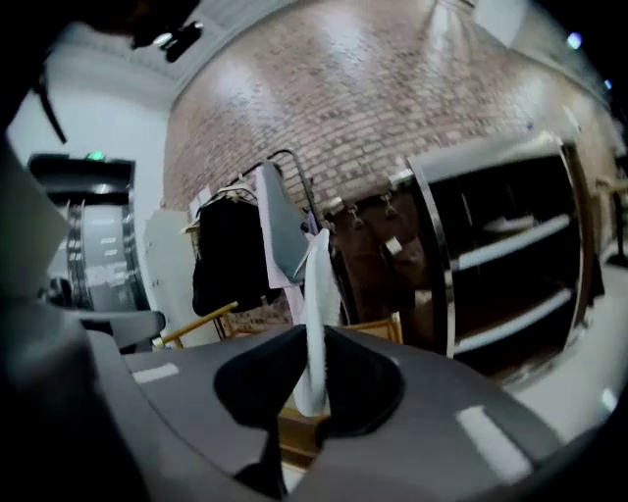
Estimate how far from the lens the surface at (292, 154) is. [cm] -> 71.7cm
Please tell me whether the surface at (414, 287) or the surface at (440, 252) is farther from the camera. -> the surface at (414, 287)
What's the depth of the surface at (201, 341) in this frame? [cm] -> 122.1cm
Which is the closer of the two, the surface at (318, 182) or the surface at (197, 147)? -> the surface at (318, 182)
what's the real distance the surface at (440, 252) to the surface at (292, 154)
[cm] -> 79.8cm
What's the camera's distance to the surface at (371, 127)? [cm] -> 74.0cm
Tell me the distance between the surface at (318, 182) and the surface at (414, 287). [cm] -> 80.2cm
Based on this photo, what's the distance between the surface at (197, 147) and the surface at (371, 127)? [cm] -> 196.1cm
